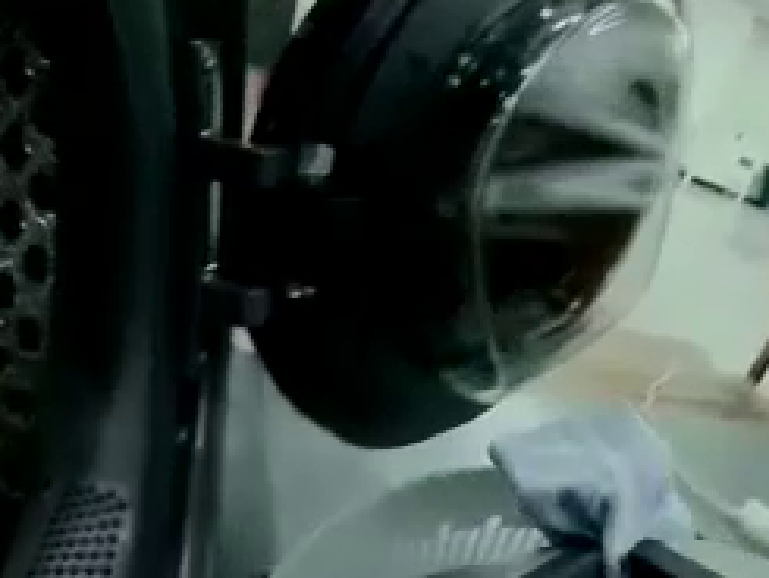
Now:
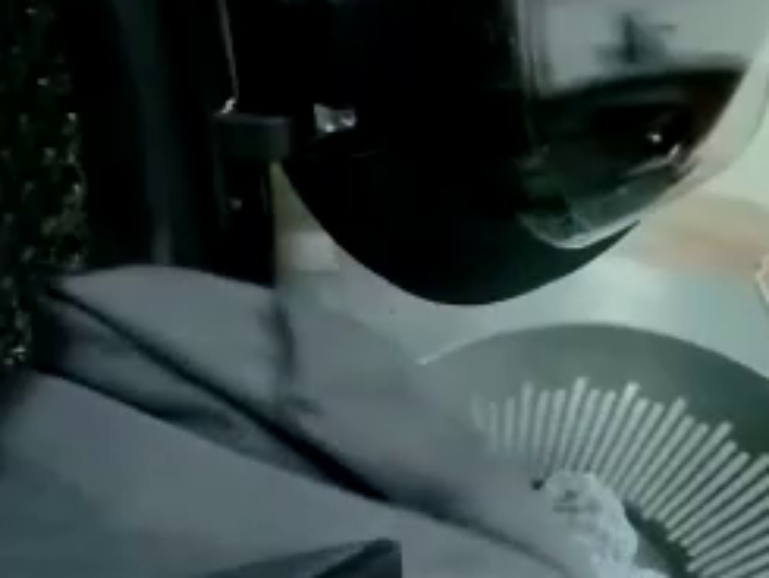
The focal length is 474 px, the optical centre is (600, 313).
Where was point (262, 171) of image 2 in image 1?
[226, 323]
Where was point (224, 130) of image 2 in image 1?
[209, 293]
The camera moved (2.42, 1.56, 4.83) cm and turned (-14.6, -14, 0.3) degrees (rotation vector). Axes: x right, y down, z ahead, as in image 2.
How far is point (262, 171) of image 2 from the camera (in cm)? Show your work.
In image 1: (226, 323)
Lens distortion: too large to triangulate
Depth ~ 19.1 cm
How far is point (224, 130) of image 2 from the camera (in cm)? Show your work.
In image 1: (209, 293)
Lens distortion: too large to triangulate
Depth ~ 15.8 cm
